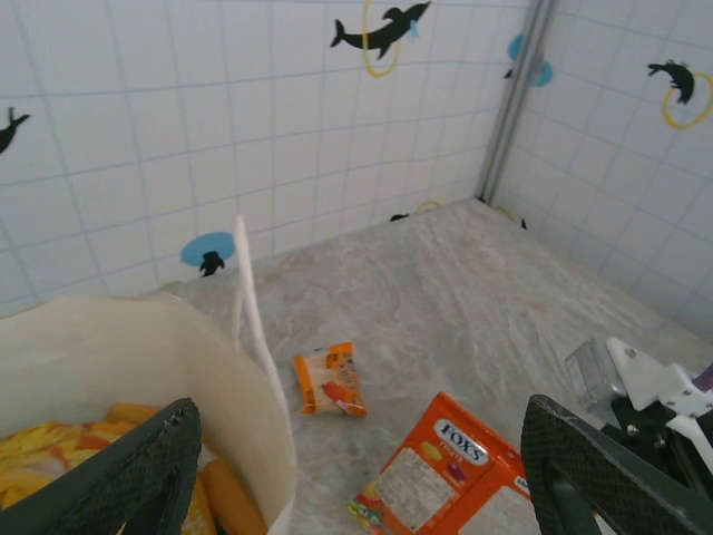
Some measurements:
**Question:** If the robot turns its camera a little to the right, does the bag seen at (78, 356) move toward the middle of the view?
1. yes
2. no
**Answer:** 2

**Question:** Which side of the image centre has room free of the bag seen at (78, 356), right or left?
1. left
2. right
**Answer:** 2

